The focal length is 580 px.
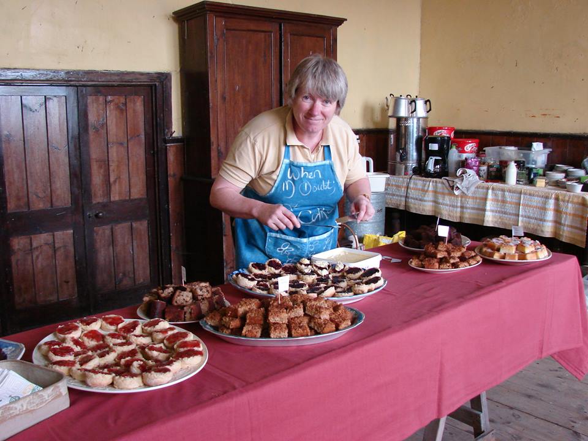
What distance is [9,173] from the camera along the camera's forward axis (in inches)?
158

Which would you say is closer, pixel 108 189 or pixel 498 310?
pixel 498 310

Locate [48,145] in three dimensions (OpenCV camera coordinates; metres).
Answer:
(-1.76, -0.54, 4.15)

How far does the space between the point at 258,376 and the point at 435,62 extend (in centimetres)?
557

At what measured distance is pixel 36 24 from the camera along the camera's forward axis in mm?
3967

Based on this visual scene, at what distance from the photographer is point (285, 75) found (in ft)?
15.7

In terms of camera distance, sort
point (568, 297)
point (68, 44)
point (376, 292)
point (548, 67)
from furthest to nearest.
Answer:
point (548, 67) > point (68, 44) > point (568, 297) > point (376, 292)

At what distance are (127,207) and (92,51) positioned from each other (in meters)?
1.22

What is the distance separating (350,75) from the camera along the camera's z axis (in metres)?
5.90

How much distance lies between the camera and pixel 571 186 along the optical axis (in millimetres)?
4512

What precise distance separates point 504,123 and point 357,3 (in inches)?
74.7

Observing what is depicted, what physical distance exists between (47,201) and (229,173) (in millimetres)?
2216

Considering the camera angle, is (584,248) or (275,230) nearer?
(275,230)

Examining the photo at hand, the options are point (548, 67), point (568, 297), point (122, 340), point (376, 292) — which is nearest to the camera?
point (122, 340)

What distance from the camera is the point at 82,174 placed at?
434 centimetres

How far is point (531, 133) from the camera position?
217 inches

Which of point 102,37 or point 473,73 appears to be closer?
point 102,37

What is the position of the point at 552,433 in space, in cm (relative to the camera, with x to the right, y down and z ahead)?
(132, 109, 296)

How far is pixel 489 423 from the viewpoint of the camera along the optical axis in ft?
9.87

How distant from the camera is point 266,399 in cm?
145

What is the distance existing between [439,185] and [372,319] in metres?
3.70

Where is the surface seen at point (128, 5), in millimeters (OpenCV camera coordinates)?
(-1237, -1608, 4336)

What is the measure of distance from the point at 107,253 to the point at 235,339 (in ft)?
10.4
